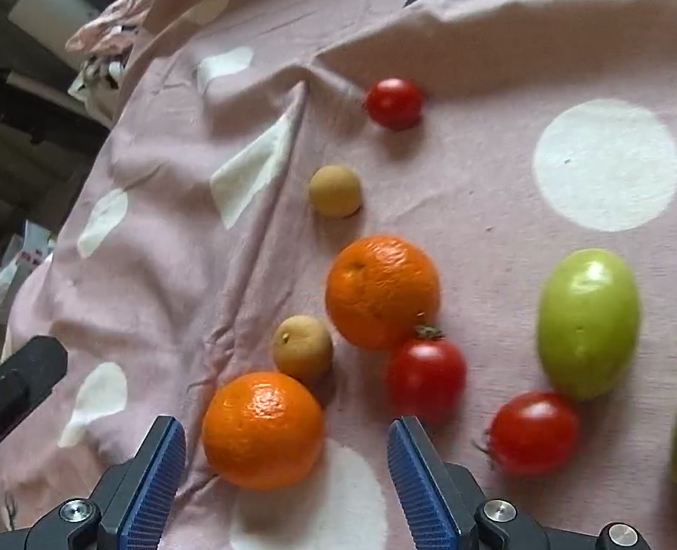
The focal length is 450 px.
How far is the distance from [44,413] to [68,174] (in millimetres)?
1821

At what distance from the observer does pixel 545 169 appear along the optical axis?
176mm

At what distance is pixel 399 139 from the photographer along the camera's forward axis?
0.227 m

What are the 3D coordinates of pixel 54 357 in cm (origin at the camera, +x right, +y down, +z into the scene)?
(-9.9, 2.8, 13.2)

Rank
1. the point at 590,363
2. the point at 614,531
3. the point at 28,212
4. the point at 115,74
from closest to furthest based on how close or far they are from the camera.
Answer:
the point at 614,531, the point at 590,363, the point at 115,74, the point at 28,212

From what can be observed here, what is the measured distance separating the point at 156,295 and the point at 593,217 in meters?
0.249

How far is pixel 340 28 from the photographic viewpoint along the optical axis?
1.009 ft

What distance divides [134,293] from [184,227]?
2.31 inches

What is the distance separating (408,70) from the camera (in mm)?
227

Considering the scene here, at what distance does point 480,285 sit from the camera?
6.65 inches

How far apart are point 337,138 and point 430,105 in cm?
5.5

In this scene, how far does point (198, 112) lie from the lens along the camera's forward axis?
35.6 centimetres

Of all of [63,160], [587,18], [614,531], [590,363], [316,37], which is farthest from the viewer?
[63,160]

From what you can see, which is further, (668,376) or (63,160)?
(63,160)

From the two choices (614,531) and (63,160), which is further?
(63,160)

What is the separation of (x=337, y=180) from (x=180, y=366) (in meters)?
0.128

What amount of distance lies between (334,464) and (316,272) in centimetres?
9.1

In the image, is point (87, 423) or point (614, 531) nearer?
point (614, 531)

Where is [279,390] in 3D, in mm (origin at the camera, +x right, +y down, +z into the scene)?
(-21, 41, 153)

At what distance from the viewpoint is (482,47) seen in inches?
7.92

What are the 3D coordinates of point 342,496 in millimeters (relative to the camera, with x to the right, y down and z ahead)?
(3, 83, 154)

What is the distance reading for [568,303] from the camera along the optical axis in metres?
0.117

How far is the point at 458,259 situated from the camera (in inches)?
7.05
